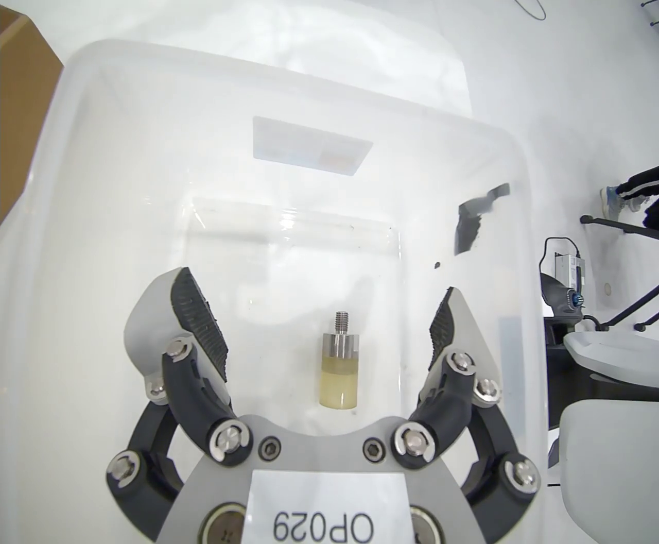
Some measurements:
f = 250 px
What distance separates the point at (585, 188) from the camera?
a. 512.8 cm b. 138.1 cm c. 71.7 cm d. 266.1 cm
b
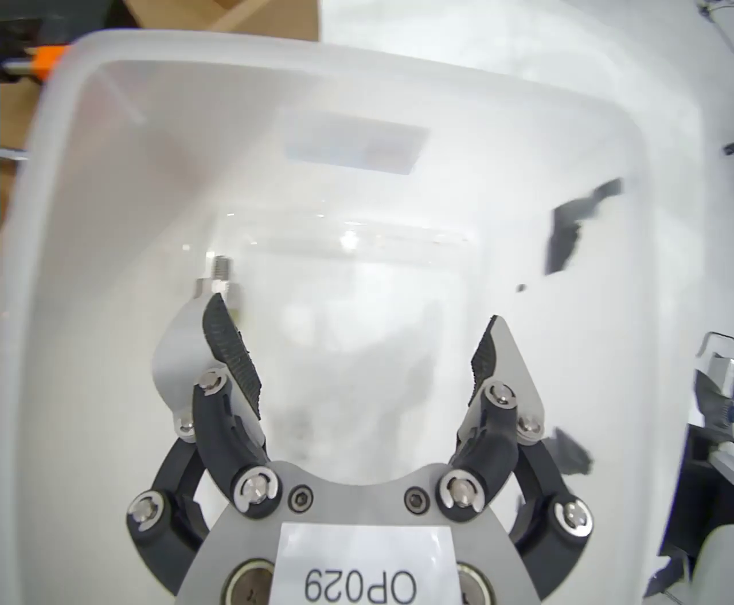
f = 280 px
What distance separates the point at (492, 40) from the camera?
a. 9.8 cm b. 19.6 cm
b
